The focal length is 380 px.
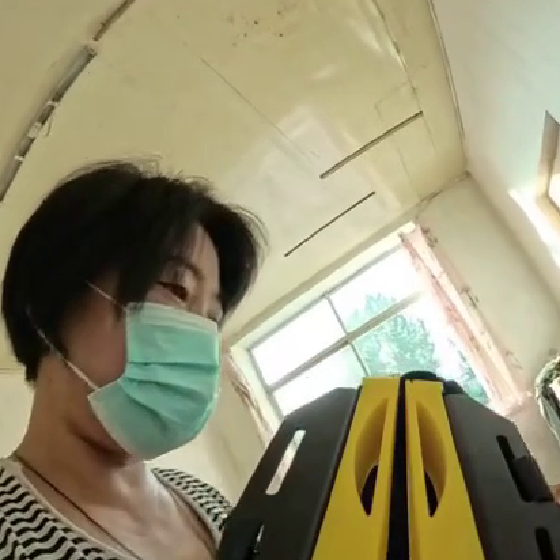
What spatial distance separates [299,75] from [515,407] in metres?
2.670

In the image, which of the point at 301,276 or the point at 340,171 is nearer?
the point at 340,171

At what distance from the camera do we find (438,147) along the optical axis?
2.698 meters

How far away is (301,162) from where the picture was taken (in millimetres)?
2393

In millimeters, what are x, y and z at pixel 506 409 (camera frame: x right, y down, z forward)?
(1740, 958, 2492)

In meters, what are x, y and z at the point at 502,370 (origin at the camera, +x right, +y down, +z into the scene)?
(1.693, 0.641, 2.550)

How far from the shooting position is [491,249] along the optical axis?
283.9 centimetres

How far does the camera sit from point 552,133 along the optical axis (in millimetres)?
1387

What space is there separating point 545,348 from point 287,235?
7.157 feet

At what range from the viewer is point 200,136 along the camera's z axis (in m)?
1.957

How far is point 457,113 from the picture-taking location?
2419 millimetres

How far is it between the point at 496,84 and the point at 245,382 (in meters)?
3.304

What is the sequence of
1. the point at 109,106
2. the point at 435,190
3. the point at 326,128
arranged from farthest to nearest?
the point at 435,190
the point at 326,128
the point at 109,106

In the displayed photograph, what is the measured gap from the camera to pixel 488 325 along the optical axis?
8.860ft

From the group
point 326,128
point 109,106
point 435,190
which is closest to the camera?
point 109,106

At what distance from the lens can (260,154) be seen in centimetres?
222.2

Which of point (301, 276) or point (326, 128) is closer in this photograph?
point (326, 128)

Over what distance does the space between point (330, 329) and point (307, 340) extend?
266mm

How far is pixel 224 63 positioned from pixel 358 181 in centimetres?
137.6

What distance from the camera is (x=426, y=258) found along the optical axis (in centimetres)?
311.3

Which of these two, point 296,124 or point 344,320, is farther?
point 344,320

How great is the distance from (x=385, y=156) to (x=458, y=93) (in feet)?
2.169

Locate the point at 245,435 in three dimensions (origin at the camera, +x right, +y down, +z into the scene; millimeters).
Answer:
(-385, 1449, 3533)
